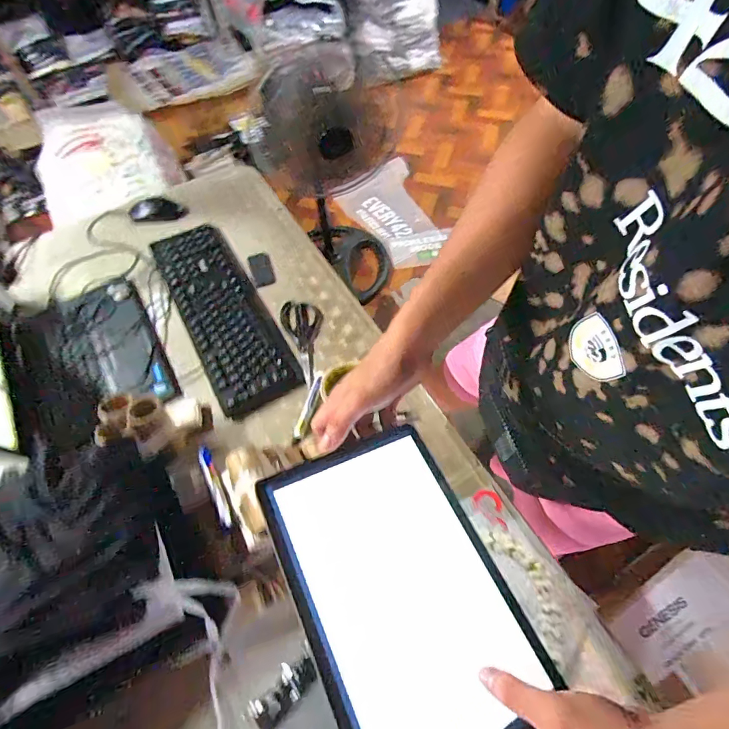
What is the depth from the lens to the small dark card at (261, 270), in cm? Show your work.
Opposite edges: (256, 253), (266, 286)
Physical size across the view ~ 6.8 cm
Size in the image = sqrt((266 - 256)**2 + (286 - 253)**2) = 34 px
Focal length ~ 420 px
Distance from the camera = focal length * physical size / size in the image = 420 * 6.8 / 34 = 84.0 cm
